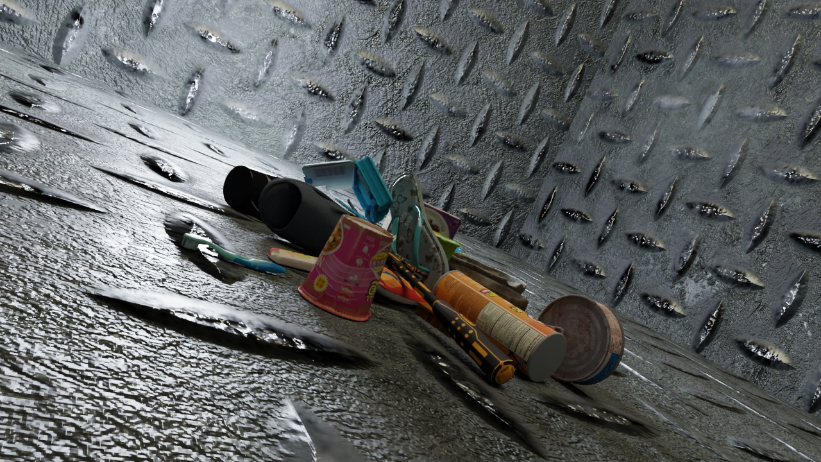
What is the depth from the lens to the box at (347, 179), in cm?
108.5
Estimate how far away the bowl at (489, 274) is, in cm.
122.6
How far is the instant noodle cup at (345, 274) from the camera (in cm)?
72.9
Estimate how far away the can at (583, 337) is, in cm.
88.5
